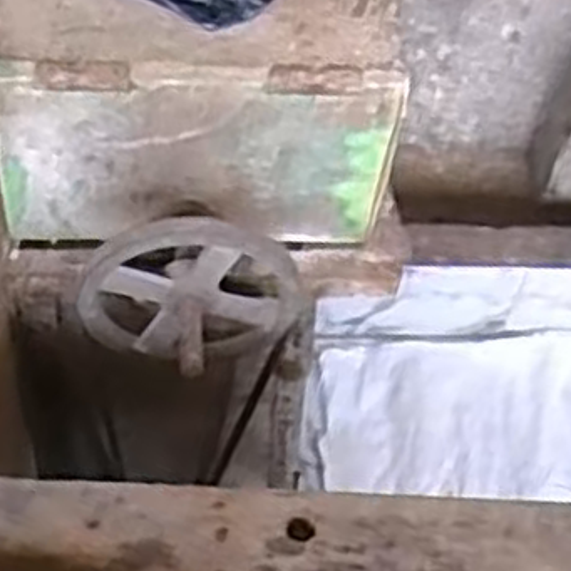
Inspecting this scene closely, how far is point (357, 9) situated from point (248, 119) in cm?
13.0

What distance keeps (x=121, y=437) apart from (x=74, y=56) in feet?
1.555

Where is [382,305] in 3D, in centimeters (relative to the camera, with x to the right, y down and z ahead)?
(15.1, 3.1, 178.4)

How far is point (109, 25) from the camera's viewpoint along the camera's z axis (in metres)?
0.929

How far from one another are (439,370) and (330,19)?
932 mm

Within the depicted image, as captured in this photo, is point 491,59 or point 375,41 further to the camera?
point 491,59

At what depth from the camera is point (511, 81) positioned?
6.551 feet

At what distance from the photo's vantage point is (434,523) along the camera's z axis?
752 millimetres

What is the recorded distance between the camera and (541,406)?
177.8cm

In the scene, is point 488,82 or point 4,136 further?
point 488,82

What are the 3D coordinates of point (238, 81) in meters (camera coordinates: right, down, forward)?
(-0.038, -0.166, 0.916)

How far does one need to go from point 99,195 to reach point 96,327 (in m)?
0.122

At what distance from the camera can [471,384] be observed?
5.847 ft

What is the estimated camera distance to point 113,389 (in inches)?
47.08

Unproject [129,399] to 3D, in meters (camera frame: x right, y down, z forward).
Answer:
(-0.168, 0.122, 1.205)

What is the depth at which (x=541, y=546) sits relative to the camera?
29.41 inches

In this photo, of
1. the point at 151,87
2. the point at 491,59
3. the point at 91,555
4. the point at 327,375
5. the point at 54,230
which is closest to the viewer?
the point at 91,555

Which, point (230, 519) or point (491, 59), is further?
point (491, 59)

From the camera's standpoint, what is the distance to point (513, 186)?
2.163 m

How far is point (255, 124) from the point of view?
973 mm

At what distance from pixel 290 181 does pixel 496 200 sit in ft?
3.590

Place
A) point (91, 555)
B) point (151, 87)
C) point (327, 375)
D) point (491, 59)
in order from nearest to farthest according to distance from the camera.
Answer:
point (91, 555)
point (151, 87)
point (327, 375)
point (491, 59)

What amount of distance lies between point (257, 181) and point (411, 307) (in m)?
0.766
